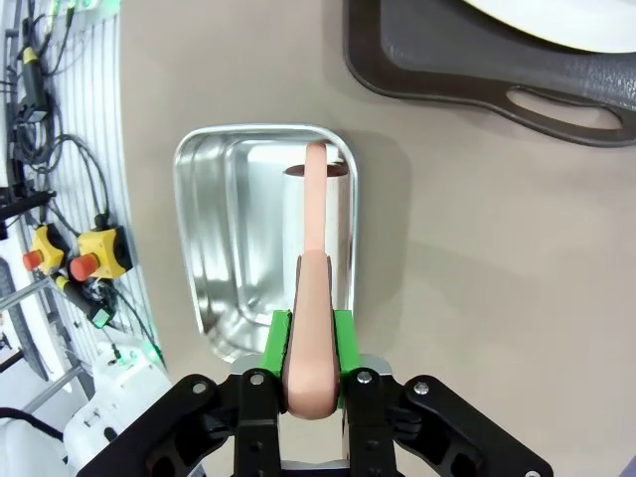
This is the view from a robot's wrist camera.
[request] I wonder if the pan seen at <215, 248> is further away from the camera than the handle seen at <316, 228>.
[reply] yes
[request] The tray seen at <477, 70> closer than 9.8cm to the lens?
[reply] no
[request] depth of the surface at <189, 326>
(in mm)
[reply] The camera is 364mm from the surface at <189, 326>.
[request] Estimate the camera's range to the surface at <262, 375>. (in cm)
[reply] Depth: 10.7cm.
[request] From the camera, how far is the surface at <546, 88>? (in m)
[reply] 0.186m or so.
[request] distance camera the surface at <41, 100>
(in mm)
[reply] 477mm from the camera.
